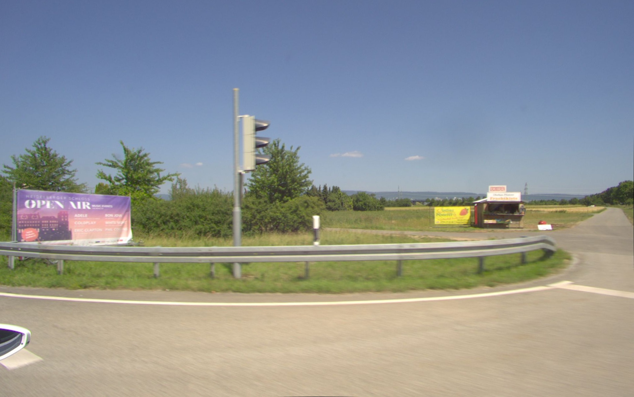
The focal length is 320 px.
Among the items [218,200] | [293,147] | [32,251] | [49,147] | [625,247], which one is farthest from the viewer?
[49,147]

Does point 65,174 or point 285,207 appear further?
point 65,174

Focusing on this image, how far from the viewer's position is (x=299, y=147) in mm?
22170

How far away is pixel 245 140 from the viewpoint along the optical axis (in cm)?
698

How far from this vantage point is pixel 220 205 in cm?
1932

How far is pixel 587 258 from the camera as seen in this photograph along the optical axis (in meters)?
9.56

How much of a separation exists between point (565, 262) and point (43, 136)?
32269 mm

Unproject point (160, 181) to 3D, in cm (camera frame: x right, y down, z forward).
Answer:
(-1101, -159, 2277)

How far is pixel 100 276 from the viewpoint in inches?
282

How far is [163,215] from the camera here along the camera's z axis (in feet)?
64.3

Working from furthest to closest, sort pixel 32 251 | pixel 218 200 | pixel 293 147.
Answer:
pixel 293 147
pixel 218 200
pixel 32 251

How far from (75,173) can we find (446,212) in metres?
30.7

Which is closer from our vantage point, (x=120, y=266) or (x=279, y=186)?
(x=120, y=266)

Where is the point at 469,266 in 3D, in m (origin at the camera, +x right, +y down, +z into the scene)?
(3.97, 1.55, 8.46)

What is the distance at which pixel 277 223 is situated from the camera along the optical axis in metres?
20.1

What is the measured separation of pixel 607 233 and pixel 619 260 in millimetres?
16321

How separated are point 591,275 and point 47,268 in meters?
13.6

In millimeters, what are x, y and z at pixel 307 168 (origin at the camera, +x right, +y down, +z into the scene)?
(-692, -2434, 22875)

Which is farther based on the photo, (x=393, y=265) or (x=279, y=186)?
(x=279, y=186)

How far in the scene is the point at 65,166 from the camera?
2557 cm

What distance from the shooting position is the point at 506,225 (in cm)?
2708

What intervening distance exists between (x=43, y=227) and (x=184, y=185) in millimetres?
21909

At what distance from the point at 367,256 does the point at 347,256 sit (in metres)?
0.39
